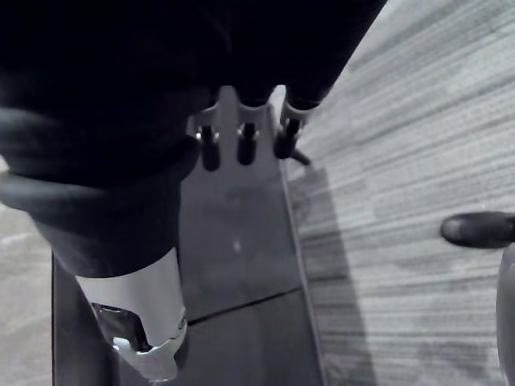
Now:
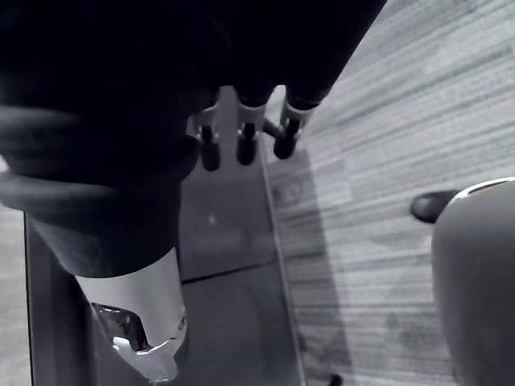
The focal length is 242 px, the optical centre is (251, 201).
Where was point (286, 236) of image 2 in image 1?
[305, 258]
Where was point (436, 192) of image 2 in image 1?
[467, 214]
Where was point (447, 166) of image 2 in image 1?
[477, 186]
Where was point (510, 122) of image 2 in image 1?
out of view
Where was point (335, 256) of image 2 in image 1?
[358, 279]
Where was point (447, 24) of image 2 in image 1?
[469, 44]
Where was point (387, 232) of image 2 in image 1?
[415, 255]
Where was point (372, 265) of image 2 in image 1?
[400, 291]
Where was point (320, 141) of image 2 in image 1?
[339, 160]
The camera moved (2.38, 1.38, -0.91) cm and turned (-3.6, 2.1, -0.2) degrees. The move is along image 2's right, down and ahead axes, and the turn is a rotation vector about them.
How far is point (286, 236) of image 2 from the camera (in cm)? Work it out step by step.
Match in image 1: (305, 258)
Lens distortion: small
Corrected for the turn = (305, 258) rotated by (3.6, -2.1, 0.2) degrees = (295, 242)
Disparity in x = 295 − 286 = 9 px, too small to triangulate
Depth ≈ 69.2 cm
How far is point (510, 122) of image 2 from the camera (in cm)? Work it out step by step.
Match in image 1: out of view, so can't triangulate
Depth ≈ 41.5 cm
